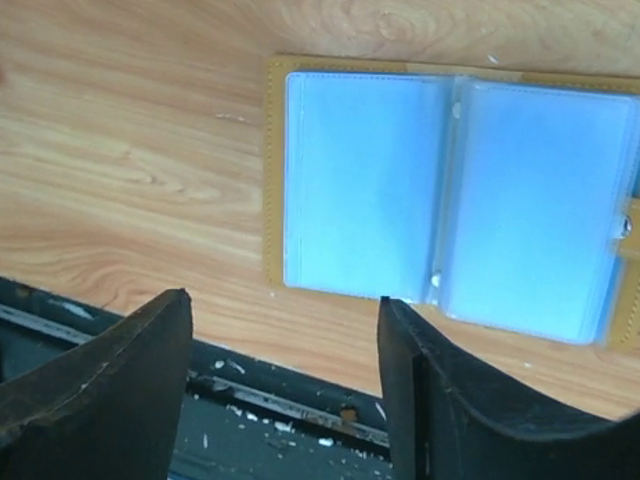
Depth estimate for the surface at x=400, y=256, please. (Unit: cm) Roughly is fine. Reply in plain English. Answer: In this image, the depth of the surface at x=400, y=256 is roughly 25 cm.
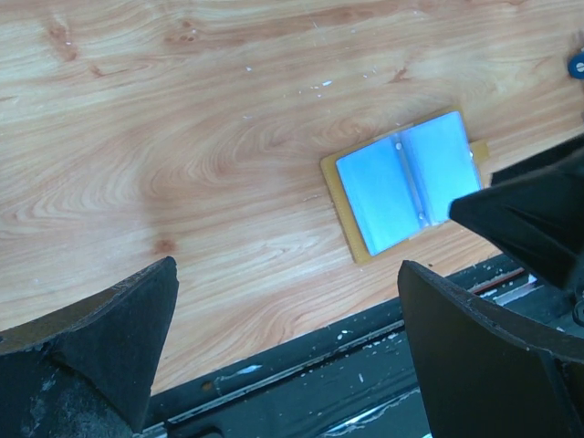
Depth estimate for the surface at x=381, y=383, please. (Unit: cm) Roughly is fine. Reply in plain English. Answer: In this image, the depth of the surface at x=381, y=383 is roughly 38 cm.
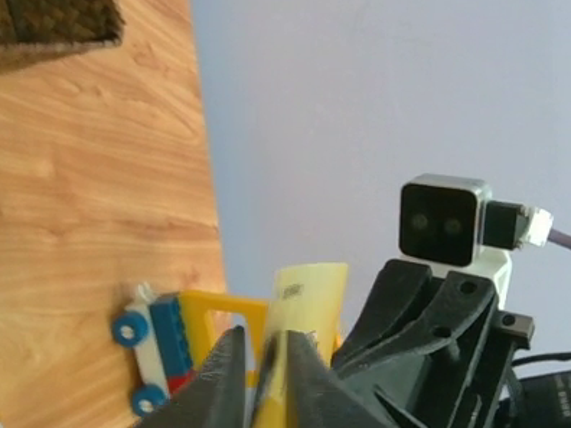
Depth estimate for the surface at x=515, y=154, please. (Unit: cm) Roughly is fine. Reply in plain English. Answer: In this image, the depth of the surface at x=515, y=154 is roughly 75 cm.
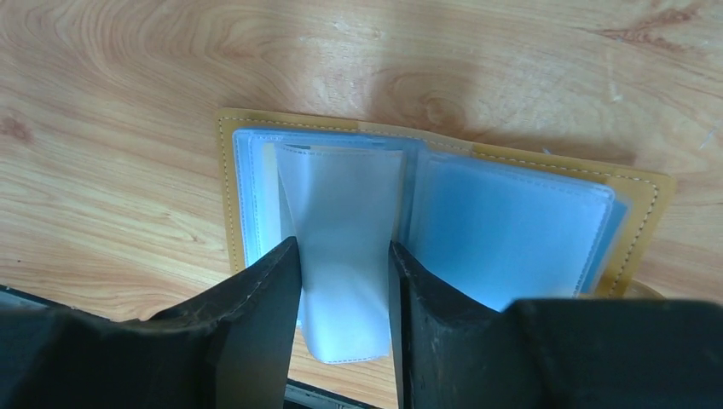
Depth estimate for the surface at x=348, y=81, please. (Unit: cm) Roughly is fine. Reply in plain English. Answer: In this image, the depth of the surface at x=348, y=81 is roughly 13 cm.
